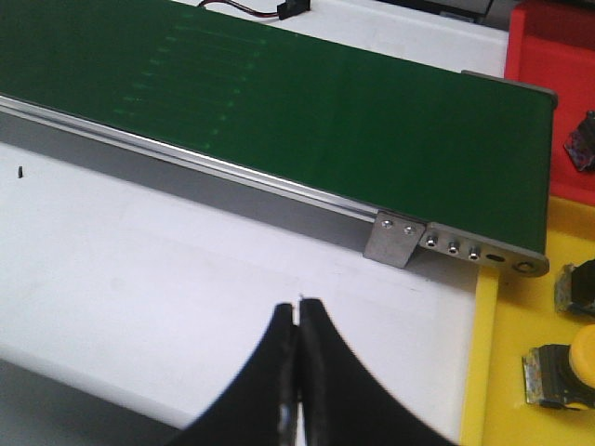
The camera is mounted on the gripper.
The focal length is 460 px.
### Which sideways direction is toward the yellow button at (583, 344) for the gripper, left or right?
Right

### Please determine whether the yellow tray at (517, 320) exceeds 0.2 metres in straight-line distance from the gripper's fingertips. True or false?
True

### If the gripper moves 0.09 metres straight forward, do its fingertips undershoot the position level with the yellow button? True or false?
True

